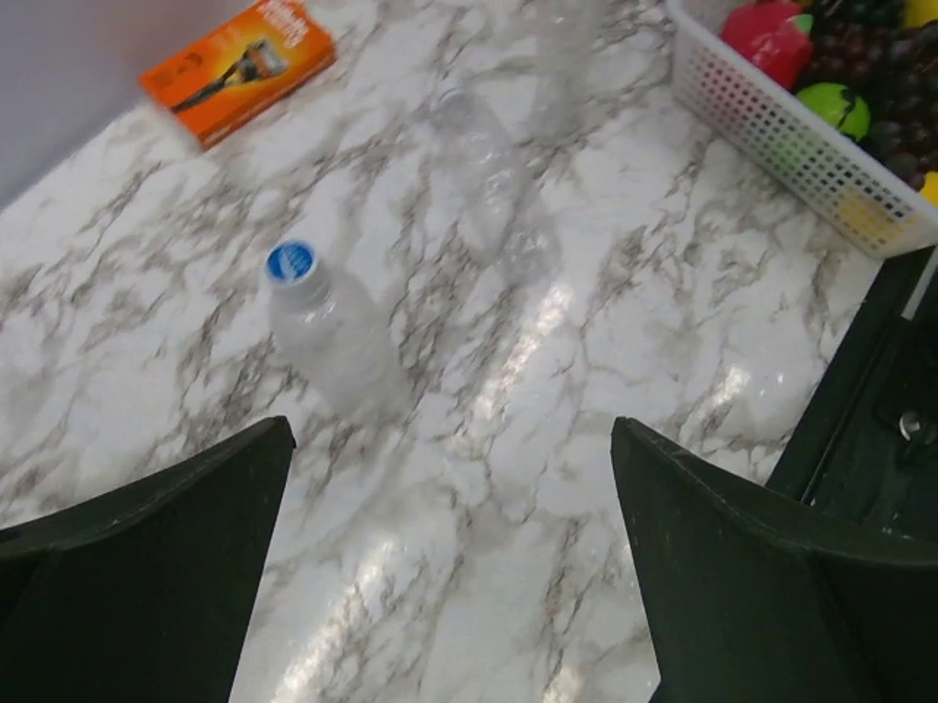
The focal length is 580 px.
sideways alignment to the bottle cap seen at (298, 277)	8.1cm to the left
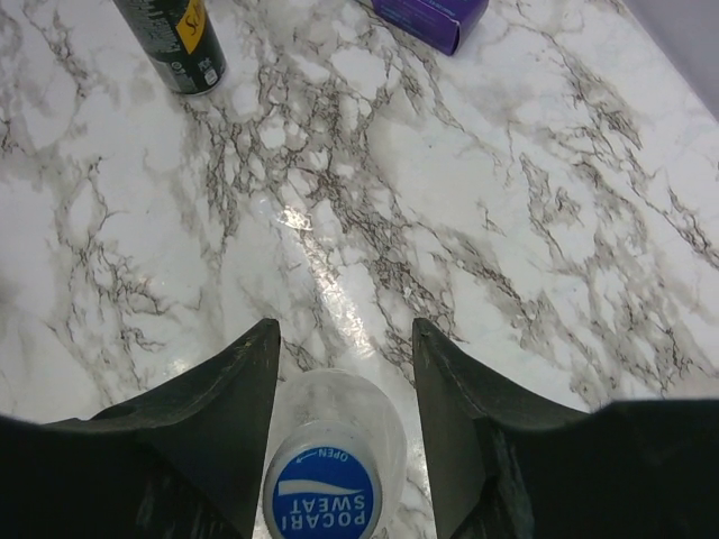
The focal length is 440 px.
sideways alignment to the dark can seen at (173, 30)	12.6cm to the left
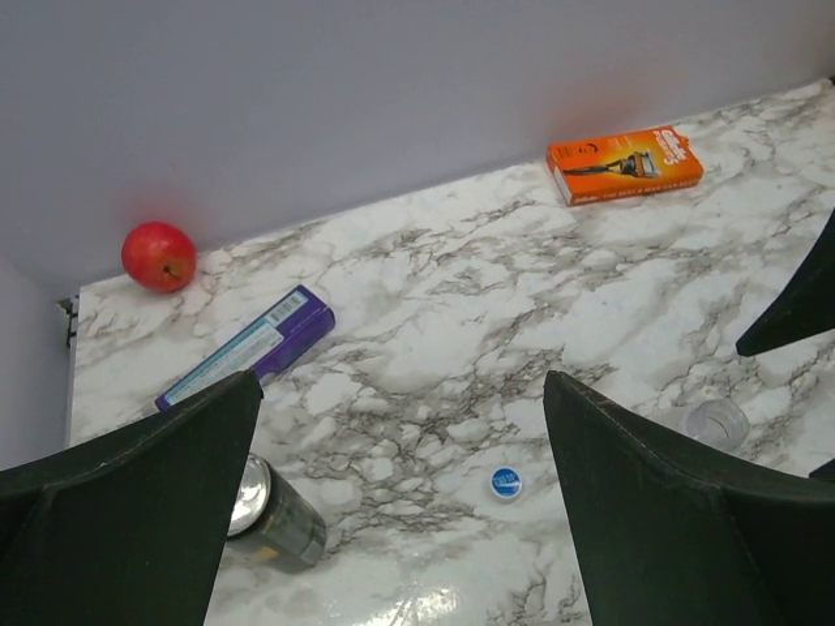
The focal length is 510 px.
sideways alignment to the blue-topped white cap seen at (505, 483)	8.1cm to the right
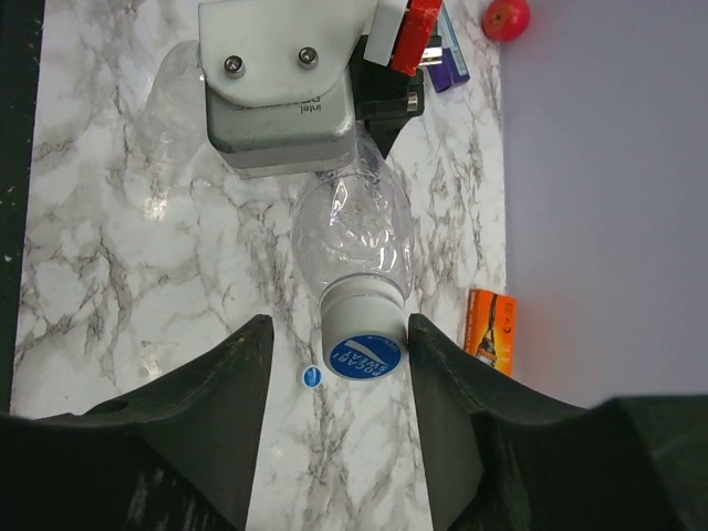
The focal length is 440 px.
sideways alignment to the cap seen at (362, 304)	0.8cm to the right
